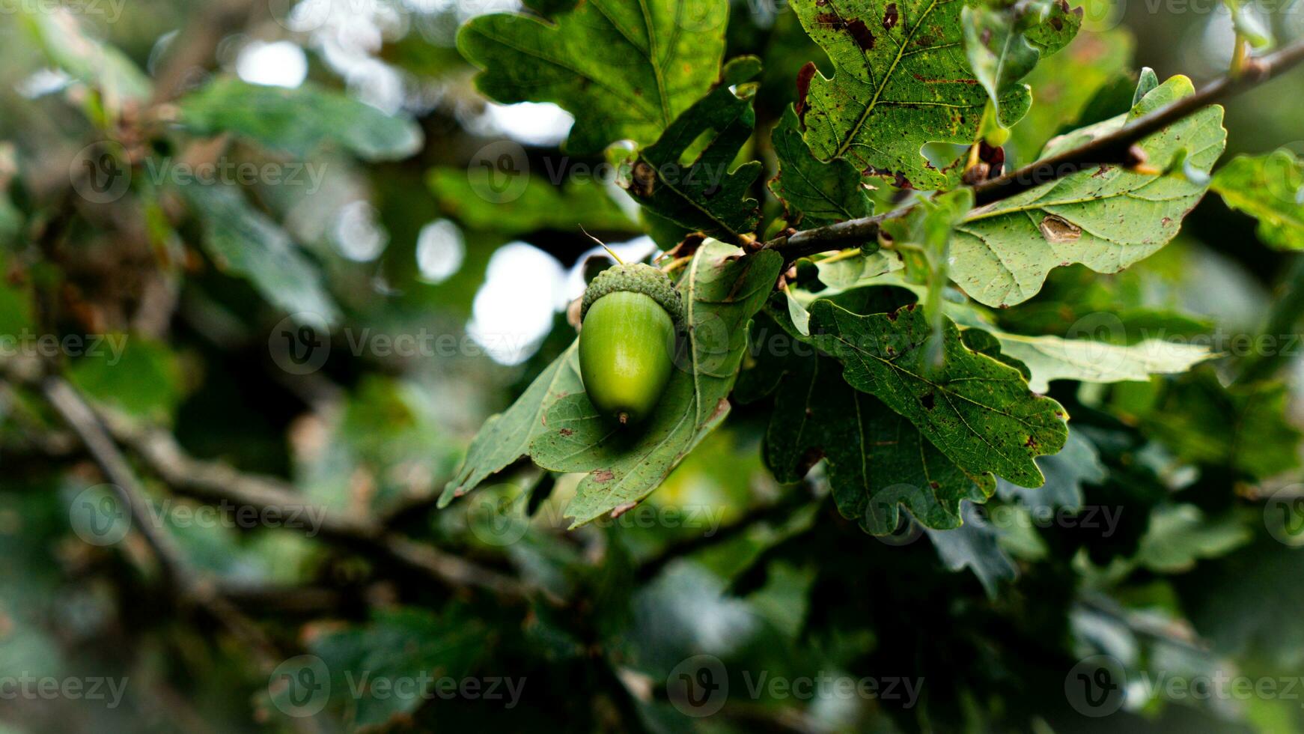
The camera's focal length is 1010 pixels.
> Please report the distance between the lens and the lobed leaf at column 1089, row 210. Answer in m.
Depth: 0.172 m.
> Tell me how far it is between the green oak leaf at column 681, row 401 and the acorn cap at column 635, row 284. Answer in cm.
Roughly 2.2 cm.
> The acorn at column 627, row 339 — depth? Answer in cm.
Around 17.0 cm.
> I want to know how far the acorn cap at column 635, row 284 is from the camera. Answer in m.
0.176 m or so.
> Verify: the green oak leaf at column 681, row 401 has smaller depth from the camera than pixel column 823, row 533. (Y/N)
Y.
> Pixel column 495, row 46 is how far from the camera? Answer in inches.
7.6 in.
